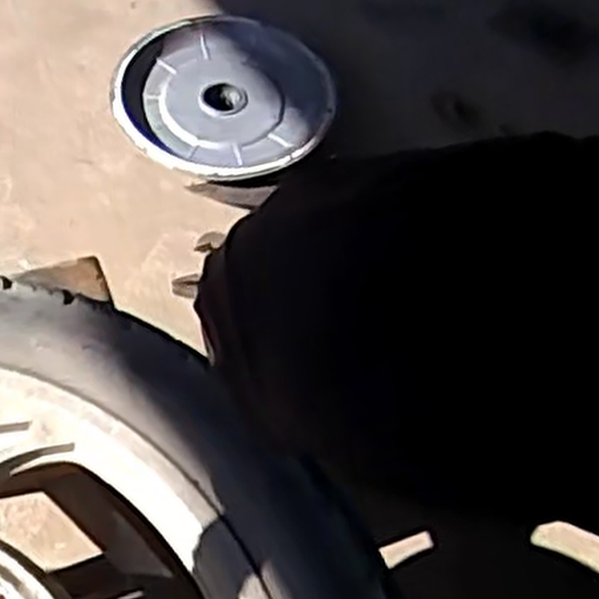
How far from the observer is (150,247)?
870 millimetres

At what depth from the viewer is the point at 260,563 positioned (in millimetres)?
397

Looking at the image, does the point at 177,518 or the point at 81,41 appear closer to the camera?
the point at 177,518

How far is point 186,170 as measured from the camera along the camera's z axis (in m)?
0.858

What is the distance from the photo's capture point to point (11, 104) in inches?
36.87

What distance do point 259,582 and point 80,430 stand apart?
10.4 cm

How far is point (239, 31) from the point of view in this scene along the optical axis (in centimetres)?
95.5

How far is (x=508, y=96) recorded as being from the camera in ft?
3.226

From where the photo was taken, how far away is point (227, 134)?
899mm

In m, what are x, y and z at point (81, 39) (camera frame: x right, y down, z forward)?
(-0.239, -0.286, 0.997)

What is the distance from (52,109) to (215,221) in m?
0.218

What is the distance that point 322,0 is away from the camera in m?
1.031

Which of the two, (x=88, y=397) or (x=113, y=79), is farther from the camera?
(x=113, y=79)

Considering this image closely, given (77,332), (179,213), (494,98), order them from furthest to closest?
1. (494,98)
2. (179,213)
3. (77,332)

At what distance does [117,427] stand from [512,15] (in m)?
0.790

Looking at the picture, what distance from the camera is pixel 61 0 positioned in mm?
1015

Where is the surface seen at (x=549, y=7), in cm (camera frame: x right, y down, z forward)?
(27.9, -32.8, 106.2)

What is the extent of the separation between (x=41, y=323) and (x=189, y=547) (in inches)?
4.87

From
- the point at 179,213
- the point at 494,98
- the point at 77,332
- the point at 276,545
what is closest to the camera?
the point at 276,545

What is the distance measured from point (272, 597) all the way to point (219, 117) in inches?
23.55

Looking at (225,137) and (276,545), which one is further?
(225,137)

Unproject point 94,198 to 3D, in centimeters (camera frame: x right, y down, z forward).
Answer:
(-19.6, -9.6, 88.5)

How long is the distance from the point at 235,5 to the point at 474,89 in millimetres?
276
